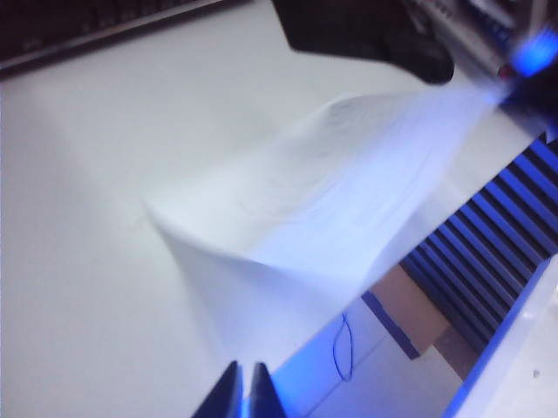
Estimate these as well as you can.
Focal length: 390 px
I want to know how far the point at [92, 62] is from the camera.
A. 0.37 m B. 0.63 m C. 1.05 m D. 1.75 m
A.
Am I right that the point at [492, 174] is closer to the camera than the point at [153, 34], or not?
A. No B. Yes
A.
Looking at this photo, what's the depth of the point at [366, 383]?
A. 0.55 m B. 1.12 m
B.
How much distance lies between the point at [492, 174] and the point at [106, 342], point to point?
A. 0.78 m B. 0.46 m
B.
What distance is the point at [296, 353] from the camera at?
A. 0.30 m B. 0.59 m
A.
